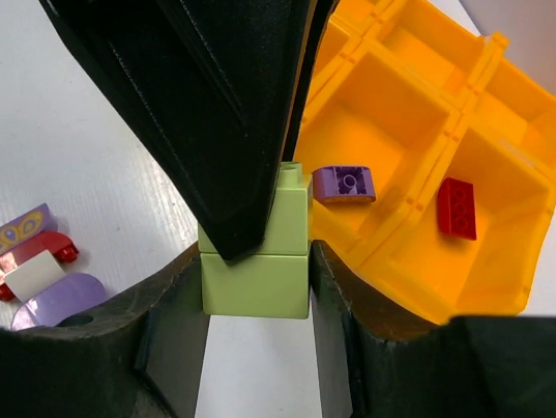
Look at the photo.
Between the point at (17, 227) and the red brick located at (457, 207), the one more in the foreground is the point at (17, 227).
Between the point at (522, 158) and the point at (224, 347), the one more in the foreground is the point at (224, 347).
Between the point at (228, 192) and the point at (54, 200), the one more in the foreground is the point at (228, 192).
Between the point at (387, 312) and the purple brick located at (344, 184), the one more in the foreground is the point at (387, 312).
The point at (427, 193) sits 342 mm from the camera.
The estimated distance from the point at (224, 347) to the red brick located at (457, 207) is 270 mm.
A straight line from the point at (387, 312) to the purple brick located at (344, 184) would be 311 mm long.
